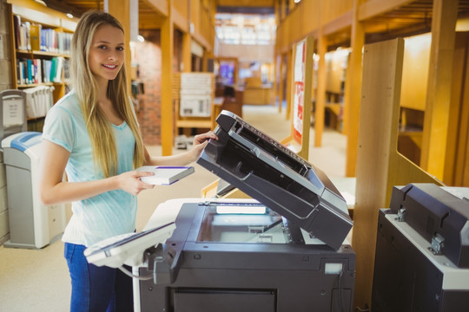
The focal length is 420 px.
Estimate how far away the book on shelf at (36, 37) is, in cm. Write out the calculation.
Opposite edges: (35, 23), (35, 50)
Actual span ≈ 33.3 cm
Apparent span = 50 - 23 = 27 px
Distance from the camera = focal length × actual span / apparent span = 420 × 33.3 / 27 = 518.0 cm
